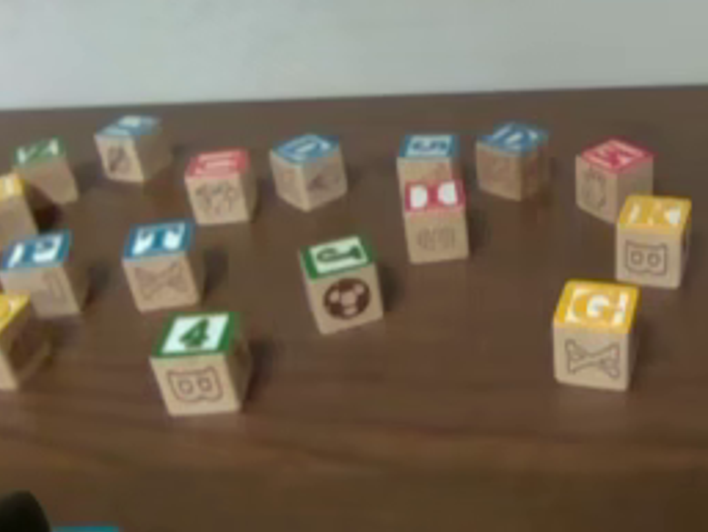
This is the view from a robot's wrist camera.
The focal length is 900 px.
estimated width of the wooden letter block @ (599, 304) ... 30 millimetres.
